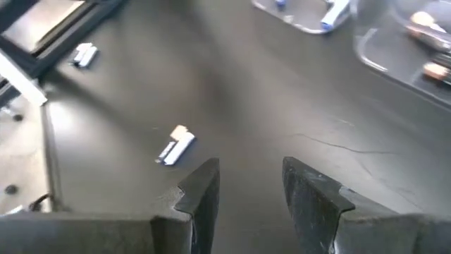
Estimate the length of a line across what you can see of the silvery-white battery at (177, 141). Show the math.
True size ~ 4.9 cm
Opposite edges: (160, 163), (187, 130)
Apparent size = sqrt((187 - 160)**2 + (163 - 130)**2) = 43 px
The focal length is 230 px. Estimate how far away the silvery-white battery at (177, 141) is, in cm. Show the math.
Distance from the camera = focal length * true size / apparent size = 230 * 4.9 / 43 = 26.2 cm
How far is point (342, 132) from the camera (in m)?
0.21
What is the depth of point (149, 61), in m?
0.37
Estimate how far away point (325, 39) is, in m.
0.26
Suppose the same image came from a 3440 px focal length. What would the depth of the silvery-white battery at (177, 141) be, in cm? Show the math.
Distance from the camera = focal length * true size / apparent size = 3440 * 4.9 / 43 = 392.0 cm
